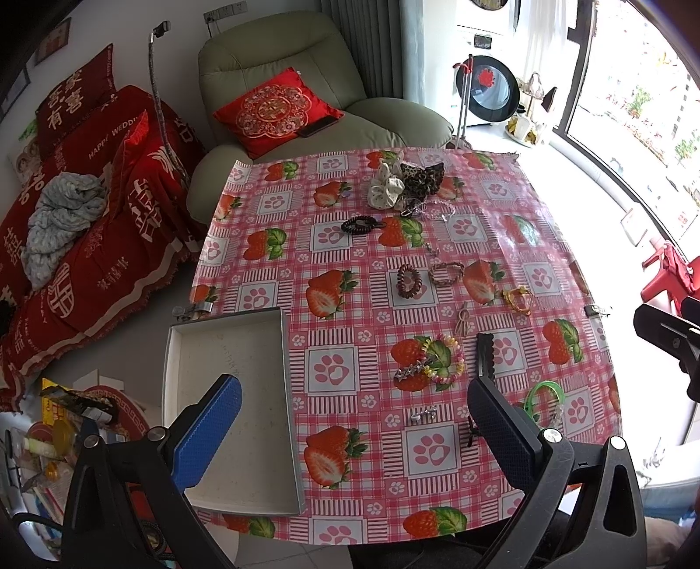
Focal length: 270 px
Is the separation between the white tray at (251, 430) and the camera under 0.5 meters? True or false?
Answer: True.
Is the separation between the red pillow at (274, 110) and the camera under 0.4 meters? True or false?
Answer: False.
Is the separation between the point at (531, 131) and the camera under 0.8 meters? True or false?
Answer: False.
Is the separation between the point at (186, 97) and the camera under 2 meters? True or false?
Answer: True.
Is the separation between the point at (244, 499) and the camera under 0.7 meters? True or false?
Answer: True.
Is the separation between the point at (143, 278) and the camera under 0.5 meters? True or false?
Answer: False.
